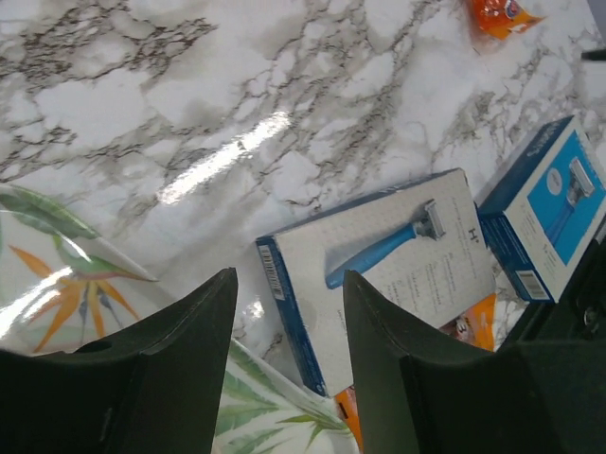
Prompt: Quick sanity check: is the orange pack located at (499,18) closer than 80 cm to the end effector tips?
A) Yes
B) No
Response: A) Yes

